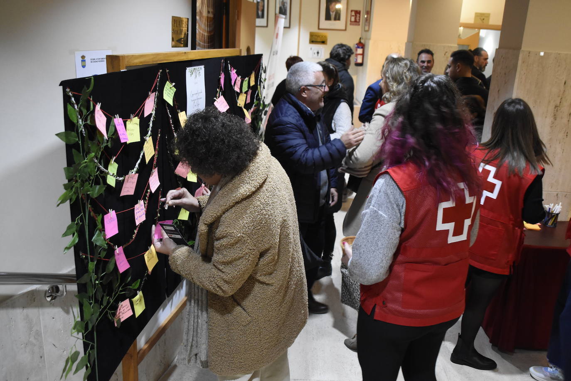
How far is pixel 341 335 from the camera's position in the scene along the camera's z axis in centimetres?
306

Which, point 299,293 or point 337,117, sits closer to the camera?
point 299,293

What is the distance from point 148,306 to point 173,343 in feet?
2.88

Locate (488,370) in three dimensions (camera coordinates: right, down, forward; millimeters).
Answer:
(1201, 1069, 2754)

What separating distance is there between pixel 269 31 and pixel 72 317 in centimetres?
529

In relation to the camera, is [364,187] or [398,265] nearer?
[398,265]

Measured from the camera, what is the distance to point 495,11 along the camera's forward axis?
342 inches

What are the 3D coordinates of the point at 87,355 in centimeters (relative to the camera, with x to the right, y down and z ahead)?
(-62, 52, 145)

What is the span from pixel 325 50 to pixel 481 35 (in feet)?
11.0

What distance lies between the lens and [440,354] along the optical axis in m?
2.88

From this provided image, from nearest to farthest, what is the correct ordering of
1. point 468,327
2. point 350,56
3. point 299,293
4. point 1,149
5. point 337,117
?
point 1,149 → point 299,293 → point 468,327 → point 337,117 → point 350,56

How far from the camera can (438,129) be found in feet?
4.83

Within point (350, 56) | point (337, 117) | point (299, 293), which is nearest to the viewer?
point (299, 293)

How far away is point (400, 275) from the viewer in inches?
61.1

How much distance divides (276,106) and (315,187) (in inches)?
21.3

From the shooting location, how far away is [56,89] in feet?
5.17

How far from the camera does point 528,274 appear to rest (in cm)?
276

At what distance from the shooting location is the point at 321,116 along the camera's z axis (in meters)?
2.95

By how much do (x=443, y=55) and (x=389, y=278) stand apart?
18.1 feet

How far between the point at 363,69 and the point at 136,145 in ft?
26.2

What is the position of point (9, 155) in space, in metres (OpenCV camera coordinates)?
(-0.85, -0.11, 1.43)

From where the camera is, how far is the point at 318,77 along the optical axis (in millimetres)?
2678

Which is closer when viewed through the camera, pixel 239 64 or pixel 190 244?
pixel 190 244
